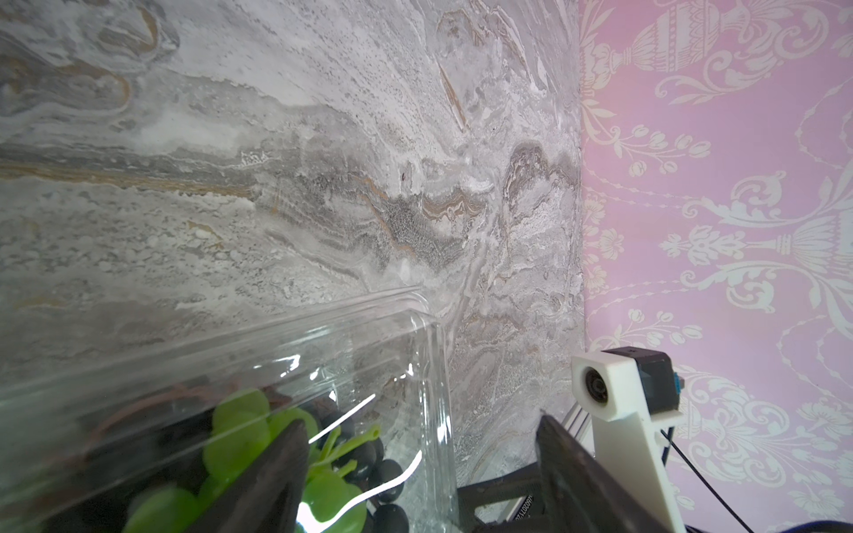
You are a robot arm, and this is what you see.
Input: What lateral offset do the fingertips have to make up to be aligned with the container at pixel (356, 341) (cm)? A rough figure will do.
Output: Probably 4 cm left.
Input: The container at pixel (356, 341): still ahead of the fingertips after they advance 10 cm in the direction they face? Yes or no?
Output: No
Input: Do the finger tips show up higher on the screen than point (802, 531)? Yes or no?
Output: Yes.
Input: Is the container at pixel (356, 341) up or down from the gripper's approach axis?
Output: It's down.
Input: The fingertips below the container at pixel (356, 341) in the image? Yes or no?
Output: Yes.
